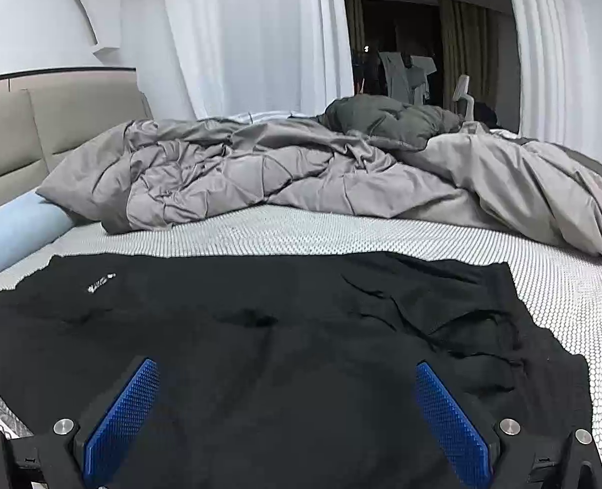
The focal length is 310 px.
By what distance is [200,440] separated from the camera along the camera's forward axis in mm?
193

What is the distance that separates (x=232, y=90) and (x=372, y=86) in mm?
2107

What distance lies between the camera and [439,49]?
141.36 inches

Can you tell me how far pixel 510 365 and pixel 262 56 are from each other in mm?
2054

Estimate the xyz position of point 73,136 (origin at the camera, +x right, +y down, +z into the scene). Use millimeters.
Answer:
(-1199, -619, 1247)

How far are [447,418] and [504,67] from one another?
5203mm

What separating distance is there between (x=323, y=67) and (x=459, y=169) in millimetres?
1351

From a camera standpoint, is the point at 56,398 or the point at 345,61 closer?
the point at 56,398

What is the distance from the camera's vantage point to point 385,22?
3246mm

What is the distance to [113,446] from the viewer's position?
0.204 ft

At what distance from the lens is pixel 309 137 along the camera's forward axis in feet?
2.909

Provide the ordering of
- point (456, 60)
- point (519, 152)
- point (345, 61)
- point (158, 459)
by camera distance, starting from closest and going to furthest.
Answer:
1. point (158, 459)
2. point (519, 152)
3. point (345, 61)
4. point (456, 60)

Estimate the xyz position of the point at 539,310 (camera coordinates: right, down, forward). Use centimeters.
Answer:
(35.8, 8.6, 35.0)

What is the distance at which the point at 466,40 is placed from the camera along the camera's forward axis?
338.7 cm

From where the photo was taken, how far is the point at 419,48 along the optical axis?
352.1cm

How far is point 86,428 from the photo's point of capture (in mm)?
58

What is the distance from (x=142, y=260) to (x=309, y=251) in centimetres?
33.4

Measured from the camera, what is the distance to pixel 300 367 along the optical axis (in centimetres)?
25.1

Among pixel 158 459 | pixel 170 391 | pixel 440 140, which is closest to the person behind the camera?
pixel 158 459

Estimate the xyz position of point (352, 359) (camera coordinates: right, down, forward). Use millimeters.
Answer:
(46, 100, 256)

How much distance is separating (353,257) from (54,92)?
1.702 m

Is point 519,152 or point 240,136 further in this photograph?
point 240,136

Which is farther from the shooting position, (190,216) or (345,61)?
(345,61)
